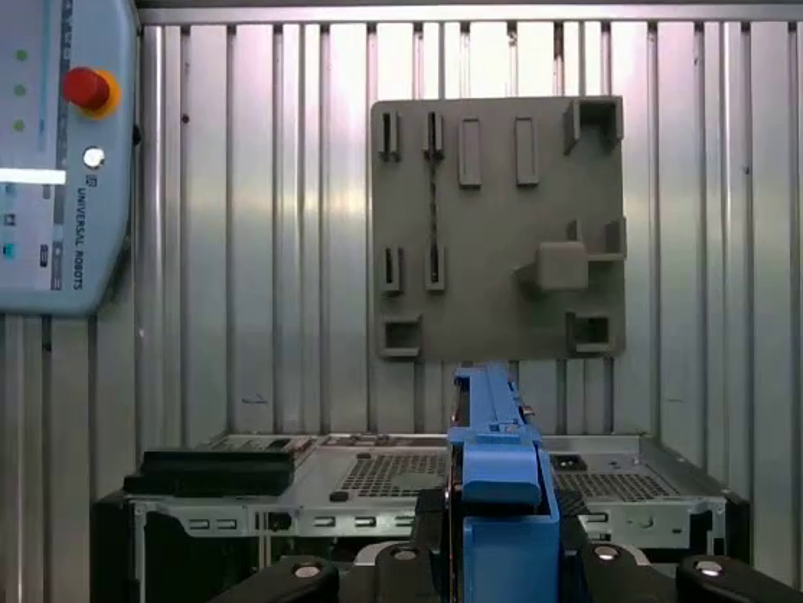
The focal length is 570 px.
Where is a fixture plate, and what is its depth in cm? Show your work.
Pixel: (498, 225)
Endpoints: (497, 99), (501, 360)
Apparent size = sqrt((501 - 497)**2 + (360 - 99)**2) = 261 px
True size ~ 21.7 cm
Distance from the camera = focal length * true size / apparent size = 570 * 21.7 / 261 = 47.4 cm
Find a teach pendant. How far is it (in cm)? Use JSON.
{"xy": [58, 133], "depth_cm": 45.1}
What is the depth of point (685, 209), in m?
0.485
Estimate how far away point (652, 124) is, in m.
0.486
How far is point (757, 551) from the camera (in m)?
0.481
